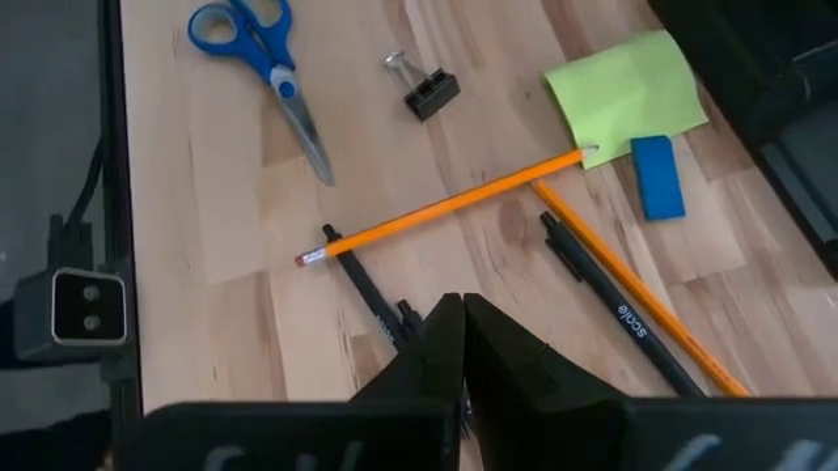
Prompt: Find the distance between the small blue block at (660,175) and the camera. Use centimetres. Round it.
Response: 23

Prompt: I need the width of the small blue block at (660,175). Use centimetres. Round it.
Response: 2

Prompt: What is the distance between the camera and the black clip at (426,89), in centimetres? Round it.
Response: 28

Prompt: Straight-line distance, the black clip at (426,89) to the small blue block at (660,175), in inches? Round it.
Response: 6

